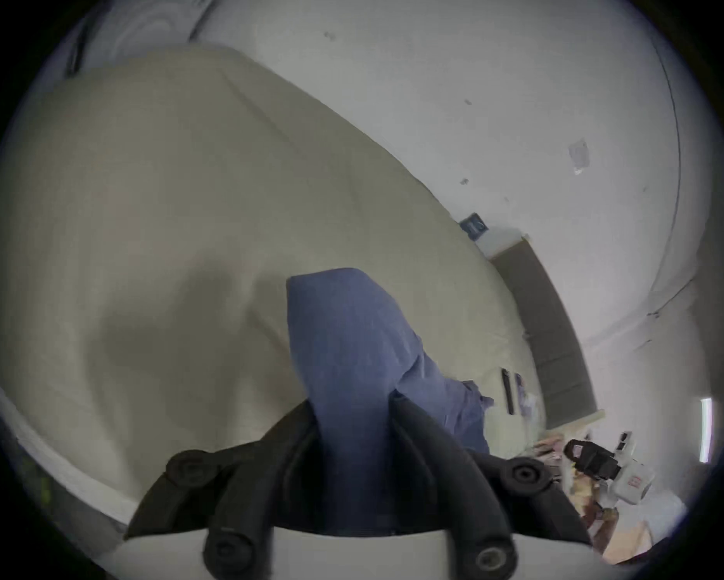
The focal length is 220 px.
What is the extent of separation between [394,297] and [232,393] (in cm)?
26.4

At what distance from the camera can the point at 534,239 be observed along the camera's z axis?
127.6 cm

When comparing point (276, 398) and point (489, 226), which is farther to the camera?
point (489, 226)

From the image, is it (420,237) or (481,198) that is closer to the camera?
(420,237)

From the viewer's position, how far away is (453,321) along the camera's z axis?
0.463m

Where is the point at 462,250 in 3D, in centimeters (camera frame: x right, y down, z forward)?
(41.8, -16.7, 84.7)

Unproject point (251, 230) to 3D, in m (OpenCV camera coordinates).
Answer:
(-0.123, -0.067, 0.219)

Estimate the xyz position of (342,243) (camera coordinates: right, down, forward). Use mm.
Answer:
(-29, -68, 318)

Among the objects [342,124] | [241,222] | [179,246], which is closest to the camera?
[179,246]

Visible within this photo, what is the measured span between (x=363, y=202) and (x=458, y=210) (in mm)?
988

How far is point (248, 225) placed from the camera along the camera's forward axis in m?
0.219

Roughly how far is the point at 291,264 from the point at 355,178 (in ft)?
1.109

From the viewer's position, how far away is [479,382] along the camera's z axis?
0.432 meters

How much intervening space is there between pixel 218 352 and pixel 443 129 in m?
1.173

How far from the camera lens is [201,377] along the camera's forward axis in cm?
13.2

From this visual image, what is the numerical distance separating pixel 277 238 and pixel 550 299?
4.360 feet

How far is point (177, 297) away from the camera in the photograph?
0.464ft

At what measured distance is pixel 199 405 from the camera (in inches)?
4.75

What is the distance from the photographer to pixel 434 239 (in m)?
0.648

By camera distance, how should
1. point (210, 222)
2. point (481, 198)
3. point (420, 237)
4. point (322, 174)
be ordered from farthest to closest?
1. point (481, 198)
2. point (420, 237)
3. point (322, 174)
4. point (210, 222)

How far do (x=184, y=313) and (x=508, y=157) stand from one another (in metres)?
1.394

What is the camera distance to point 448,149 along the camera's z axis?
2.961ft
